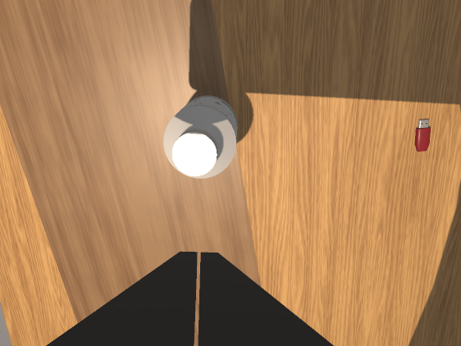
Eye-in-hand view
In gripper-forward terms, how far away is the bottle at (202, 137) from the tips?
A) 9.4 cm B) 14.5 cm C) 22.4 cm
B

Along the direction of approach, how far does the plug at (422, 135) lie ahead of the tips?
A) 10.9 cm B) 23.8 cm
B

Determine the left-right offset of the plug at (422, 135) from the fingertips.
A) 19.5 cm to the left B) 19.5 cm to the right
B

